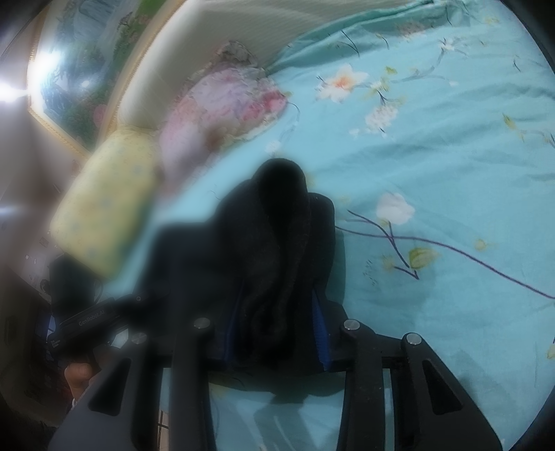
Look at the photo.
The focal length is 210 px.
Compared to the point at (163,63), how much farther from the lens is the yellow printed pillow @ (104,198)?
11.5cm
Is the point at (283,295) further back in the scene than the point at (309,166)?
no
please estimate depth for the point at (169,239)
21.7cm
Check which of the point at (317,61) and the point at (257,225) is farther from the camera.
the point at (317,61)
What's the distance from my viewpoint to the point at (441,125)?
13.1cm
